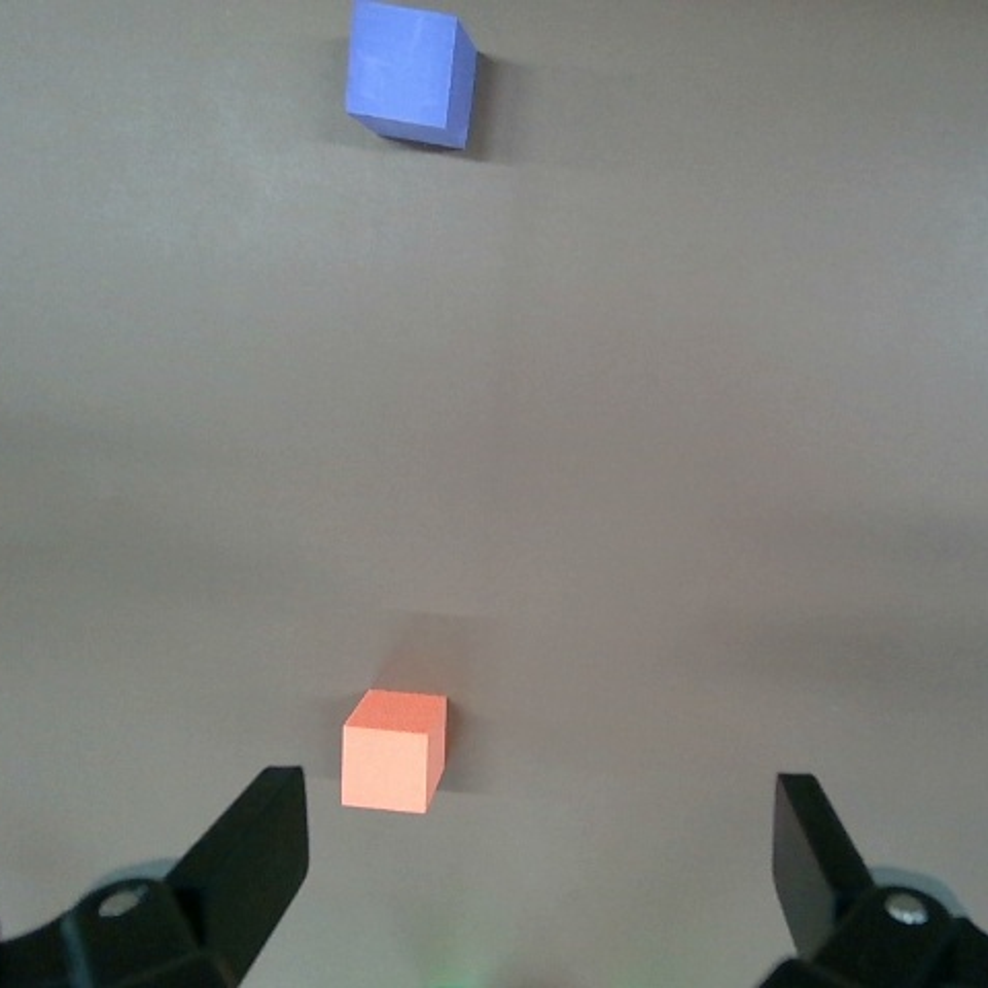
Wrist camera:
Input: If the robot picked up the orange block near x=396, y=729 and carried it over to the blue block near x=410, y=56, would it move up or down in the image?
Output: Up
Input: Please indicate whether the robot's gripper is to the left or right of the orange block near x=396, y=729 in the image.
Output: Right
Input: Are the fingers to the left of the blue block near x=410, y=56?
Output: Nope
